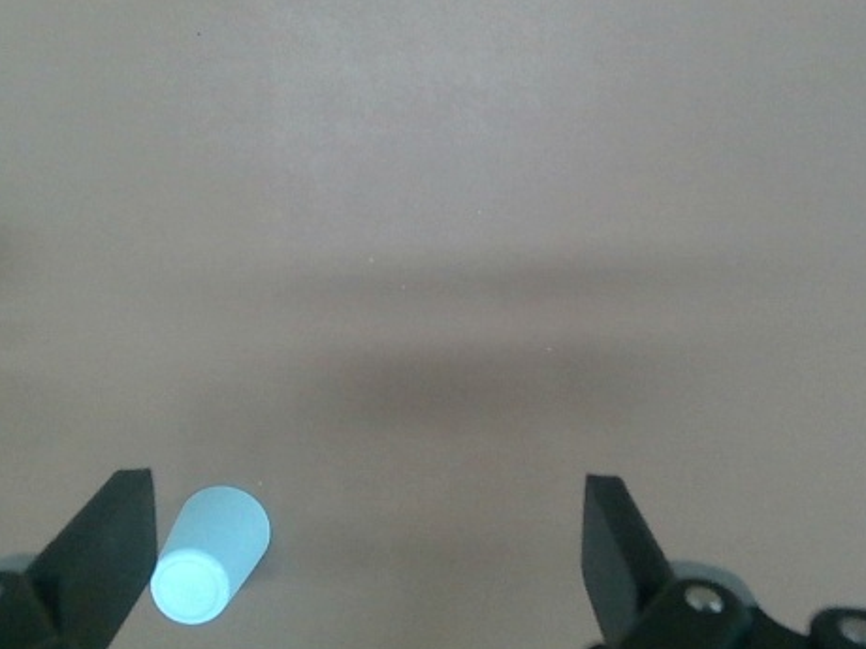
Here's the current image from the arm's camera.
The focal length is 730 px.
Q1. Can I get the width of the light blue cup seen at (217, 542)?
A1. 0.065 meters

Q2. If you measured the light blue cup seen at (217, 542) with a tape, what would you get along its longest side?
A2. 0.101 meters

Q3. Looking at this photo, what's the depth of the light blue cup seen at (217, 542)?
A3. 0.518 meters

